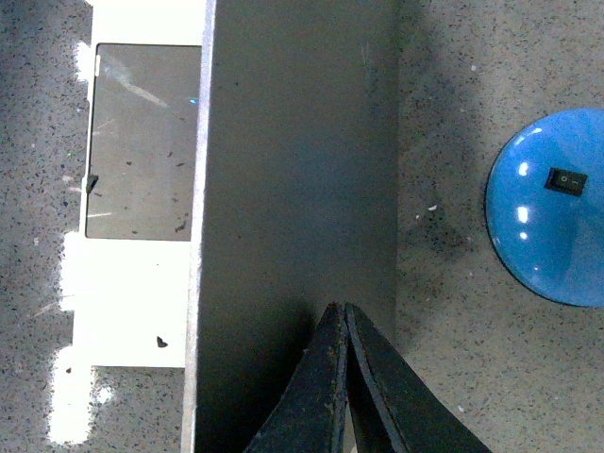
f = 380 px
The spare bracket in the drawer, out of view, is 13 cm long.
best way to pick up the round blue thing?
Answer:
Pinch the small black piece on top of it and lift straight up.
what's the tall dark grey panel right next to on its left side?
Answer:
It's next to a white surface with a grey rectangular section.
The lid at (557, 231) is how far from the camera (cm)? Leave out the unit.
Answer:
24.7
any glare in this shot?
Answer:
Yes, bright reflections on shiny surfaces
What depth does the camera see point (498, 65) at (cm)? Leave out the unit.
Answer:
27.6
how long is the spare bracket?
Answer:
The spare bracket is 13 cm long.
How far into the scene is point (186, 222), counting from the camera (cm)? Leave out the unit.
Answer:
25.6
